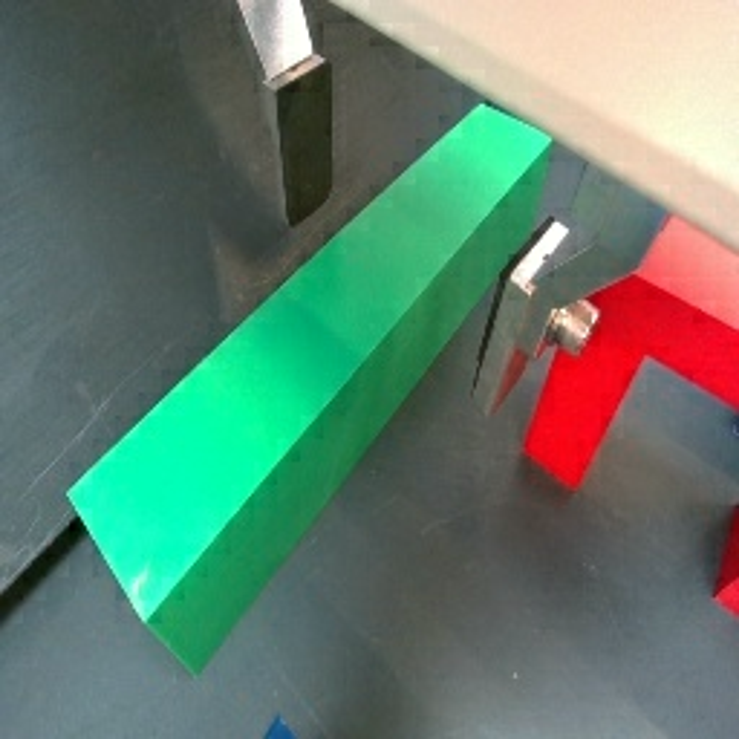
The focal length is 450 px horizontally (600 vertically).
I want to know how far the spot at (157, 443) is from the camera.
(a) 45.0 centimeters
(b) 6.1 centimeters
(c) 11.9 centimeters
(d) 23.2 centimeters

c

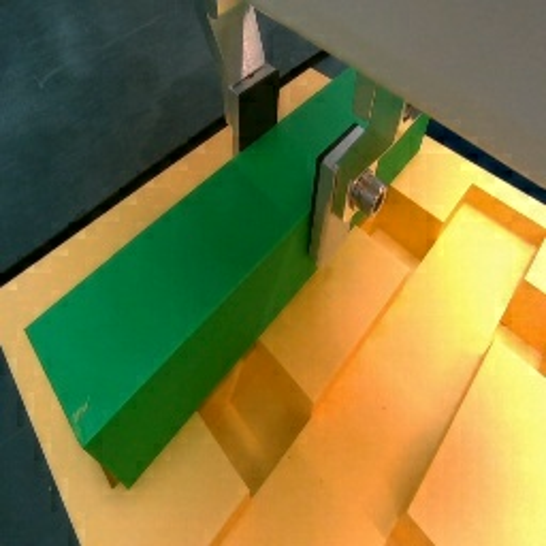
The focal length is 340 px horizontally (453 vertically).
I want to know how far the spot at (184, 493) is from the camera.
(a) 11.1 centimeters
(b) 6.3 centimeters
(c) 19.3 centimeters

a

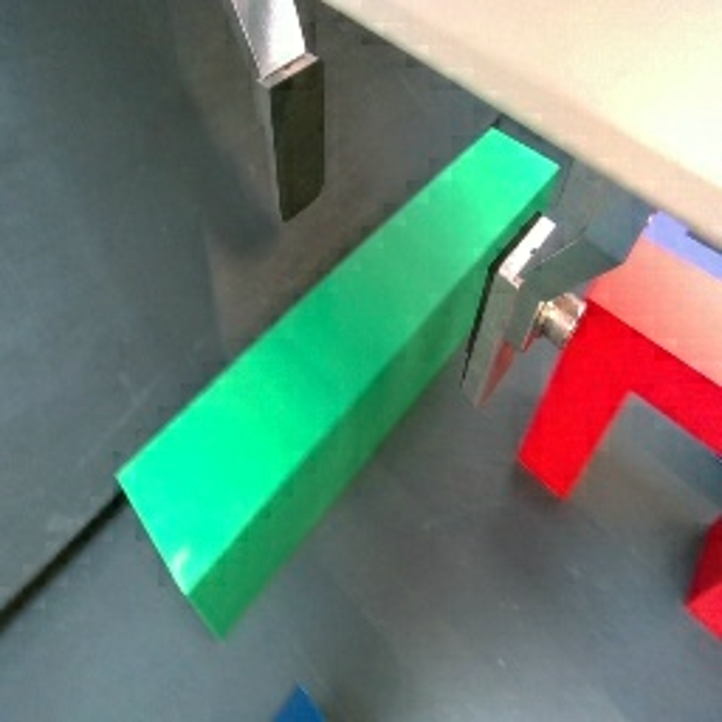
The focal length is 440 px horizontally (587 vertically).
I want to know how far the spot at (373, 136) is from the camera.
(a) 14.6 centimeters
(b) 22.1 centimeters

b

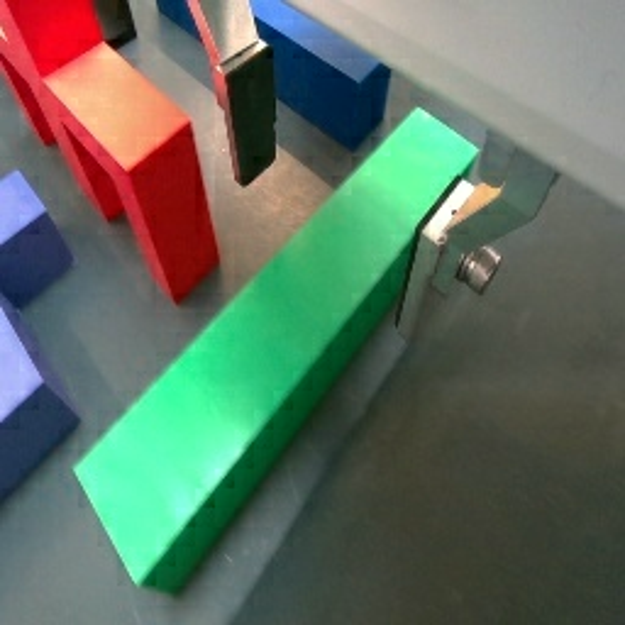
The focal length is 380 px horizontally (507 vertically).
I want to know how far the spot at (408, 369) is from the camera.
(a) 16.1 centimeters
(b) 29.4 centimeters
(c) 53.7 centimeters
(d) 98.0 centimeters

a

